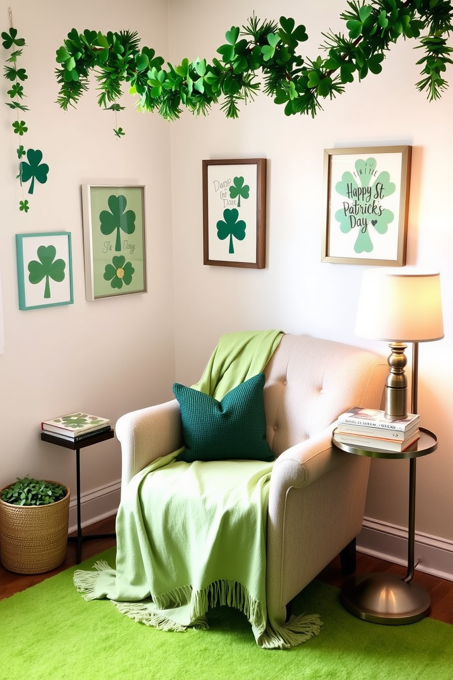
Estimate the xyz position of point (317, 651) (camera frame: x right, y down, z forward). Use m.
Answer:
(0.31, 1.08, 2.42)

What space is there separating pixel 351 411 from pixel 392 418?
0.18 meters

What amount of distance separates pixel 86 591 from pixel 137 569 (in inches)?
10.6

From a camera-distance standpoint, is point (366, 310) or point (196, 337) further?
point (196, 337)

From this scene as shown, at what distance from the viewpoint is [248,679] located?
7.48 feet

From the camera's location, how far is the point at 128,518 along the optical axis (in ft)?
8.82

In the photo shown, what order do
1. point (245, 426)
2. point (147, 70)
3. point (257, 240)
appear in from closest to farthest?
point (147, 70), point (245, 426), point (257, 240)

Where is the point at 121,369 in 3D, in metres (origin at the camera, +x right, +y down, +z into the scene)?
(-0.53, 0.15, 3.54)

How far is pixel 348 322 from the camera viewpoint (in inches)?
124

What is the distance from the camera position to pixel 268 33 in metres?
2.03

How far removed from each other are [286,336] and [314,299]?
233mm

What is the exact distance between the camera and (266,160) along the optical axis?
130 inches

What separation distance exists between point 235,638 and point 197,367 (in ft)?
5.15

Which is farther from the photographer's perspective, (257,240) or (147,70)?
(257,240)

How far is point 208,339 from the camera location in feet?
12.1

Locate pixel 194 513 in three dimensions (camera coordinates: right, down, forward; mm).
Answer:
(-116, 628, 2523)

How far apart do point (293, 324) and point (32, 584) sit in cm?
162

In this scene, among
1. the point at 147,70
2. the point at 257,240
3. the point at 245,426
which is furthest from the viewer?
the point at 257,240

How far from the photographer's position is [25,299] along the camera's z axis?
9.86ft

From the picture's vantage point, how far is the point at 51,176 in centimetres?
307

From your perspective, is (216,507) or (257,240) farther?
(257,240)

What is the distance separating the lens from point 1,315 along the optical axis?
293 cm

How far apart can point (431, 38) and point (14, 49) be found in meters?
1.66
